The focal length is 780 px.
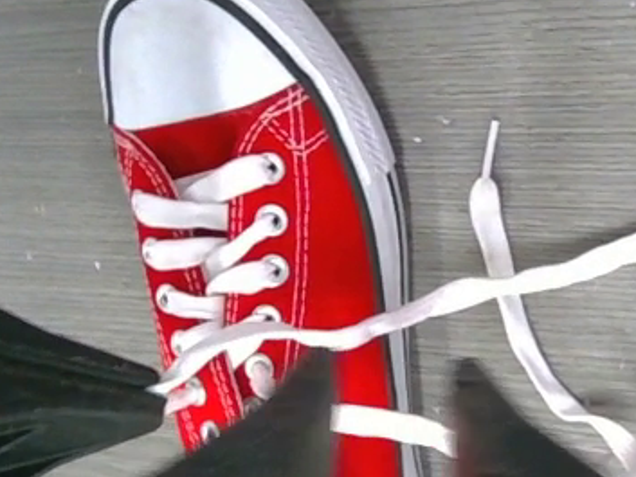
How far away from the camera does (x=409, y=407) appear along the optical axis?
0.285 meters

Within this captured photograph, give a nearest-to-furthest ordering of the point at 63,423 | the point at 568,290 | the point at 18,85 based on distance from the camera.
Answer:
the point at 63,423 < the point at 568,290 < the point at 18,85

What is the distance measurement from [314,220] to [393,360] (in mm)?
59

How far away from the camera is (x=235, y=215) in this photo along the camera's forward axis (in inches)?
9.85

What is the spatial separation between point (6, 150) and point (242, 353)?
15.5 centimetres

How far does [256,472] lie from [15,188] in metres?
0.287

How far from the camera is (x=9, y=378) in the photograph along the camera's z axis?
18.0cm

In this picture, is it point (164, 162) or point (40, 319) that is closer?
point (164, 162)

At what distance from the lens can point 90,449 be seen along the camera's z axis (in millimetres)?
216

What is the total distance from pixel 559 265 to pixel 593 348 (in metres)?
0.032

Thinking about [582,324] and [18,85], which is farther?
[18,85]

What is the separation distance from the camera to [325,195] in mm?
249

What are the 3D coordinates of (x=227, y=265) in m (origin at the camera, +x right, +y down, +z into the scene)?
(-0.028, 0.009, 0.251)

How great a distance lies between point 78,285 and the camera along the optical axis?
13.51 inches

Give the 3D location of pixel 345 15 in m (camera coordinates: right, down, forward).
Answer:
(0.010, -0.076, 0.270)

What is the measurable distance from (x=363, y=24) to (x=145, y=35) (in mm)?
71

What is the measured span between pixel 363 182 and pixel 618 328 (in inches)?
4.00

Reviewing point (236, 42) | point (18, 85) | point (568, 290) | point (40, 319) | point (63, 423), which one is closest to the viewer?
point (63, 423)

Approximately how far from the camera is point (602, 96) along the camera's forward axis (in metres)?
0.243

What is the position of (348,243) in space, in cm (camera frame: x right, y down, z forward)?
(1.1, 0.2, 25.3)

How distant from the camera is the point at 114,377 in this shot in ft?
0.687

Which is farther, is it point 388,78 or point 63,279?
point 63,279

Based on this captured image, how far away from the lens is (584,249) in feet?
0.841
